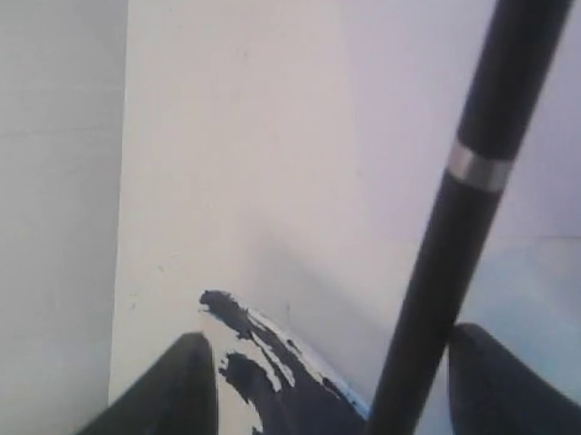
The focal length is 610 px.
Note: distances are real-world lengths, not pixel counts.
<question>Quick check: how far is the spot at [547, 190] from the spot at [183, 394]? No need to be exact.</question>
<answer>approx. 9 cm</answer>
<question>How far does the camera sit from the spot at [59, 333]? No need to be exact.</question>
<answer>approx. 81 cm</answer>
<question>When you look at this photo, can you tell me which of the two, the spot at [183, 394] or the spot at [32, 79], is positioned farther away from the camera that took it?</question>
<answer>the spot at [32, 79]</answer>
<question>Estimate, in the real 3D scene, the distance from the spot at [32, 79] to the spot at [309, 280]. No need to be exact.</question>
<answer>approx. 44 cm</answer>
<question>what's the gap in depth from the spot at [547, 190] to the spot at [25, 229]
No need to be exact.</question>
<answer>approx. 55 cm</answer>
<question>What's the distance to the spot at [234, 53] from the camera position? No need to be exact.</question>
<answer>approx. 30 cm</answer>
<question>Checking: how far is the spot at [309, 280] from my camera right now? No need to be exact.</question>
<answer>approx. 25 cm</answer>
